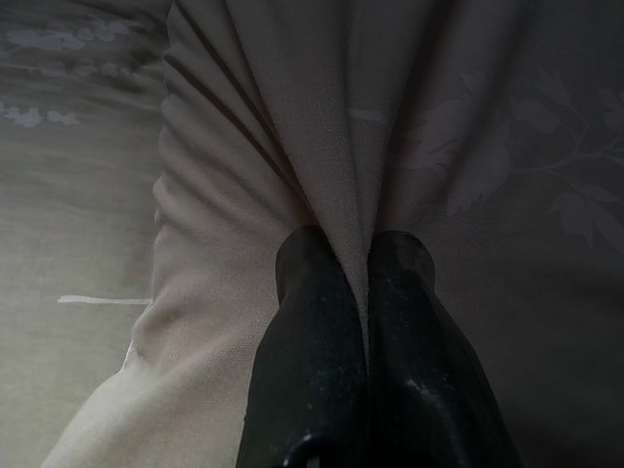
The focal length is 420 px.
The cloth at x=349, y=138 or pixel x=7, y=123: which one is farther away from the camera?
pixel x=7, y=123

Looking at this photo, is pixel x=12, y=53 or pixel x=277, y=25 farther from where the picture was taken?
pixel x=12, y=53

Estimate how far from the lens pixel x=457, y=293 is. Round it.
4 inches

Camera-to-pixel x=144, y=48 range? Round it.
10 inches

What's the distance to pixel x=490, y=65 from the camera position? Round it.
5 inches

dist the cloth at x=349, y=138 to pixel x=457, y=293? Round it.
2 inches

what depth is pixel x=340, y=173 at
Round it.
3 inches

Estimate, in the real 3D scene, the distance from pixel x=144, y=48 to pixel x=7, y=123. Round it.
4 inches

